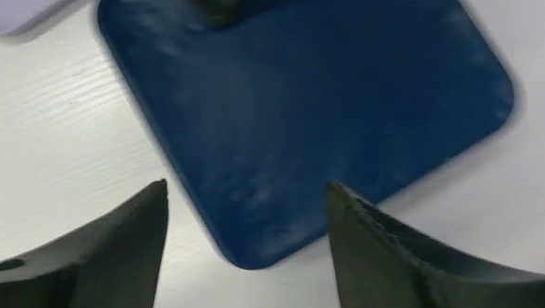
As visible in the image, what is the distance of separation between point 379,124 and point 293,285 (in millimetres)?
132

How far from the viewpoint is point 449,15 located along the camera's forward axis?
22.6 cm

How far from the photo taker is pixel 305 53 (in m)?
0.226

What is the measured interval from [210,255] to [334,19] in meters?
0.177

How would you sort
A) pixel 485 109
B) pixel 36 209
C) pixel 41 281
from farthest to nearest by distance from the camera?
pixel 36 209, pixel 485 109, pixel 41 281

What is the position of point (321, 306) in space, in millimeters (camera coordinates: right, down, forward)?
(34, 106, 287)

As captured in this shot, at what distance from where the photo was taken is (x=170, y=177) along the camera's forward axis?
0.287 metres

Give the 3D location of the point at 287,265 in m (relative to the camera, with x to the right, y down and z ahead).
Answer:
(0.010, 0.078, 0.287)

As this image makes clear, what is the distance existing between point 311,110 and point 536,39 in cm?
18.3

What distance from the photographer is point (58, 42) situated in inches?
11.27

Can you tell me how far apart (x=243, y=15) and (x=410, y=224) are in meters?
0.180

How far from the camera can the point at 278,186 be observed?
22.4 cm

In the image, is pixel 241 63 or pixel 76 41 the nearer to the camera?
pixel 241 63

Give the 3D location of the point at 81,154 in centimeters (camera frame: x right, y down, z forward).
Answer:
(-14.0, 0.1, 28.7)

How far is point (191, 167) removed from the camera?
22.5cm

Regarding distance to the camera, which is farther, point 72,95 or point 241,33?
point 72,95

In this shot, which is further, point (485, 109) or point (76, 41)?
point (76, 41)

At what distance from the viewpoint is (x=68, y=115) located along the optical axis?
28.6 cm

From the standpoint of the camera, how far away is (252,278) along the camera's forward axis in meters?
0.287

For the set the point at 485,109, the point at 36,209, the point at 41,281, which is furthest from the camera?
the point at 36,209

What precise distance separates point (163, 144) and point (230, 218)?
0.056 metres

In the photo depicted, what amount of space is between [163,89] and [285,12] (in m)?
0.081

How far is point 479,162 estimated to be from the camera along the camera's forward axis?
0.288m
